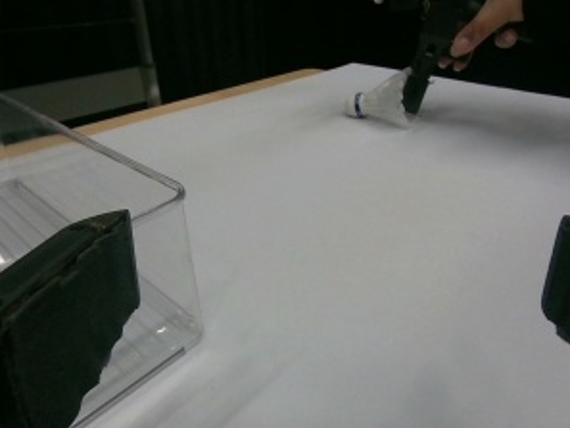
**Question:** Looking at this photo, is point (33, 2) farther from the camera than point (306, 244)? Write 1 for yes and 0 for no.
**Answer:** 1

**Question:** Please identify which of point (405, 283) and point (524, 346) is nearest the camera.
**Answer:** Point (524, 346).

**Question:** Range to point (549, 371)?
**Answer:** 18.0 cm.

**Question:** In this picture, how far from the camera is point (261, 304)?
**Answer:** 22.2 cm.

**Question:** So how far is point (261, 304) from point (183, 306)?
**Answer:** 5.1 cm.

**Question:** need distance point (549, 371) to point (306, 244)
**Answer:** 14.5 cm.

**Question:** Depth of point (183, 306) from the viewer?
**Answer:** 18.2 cm.

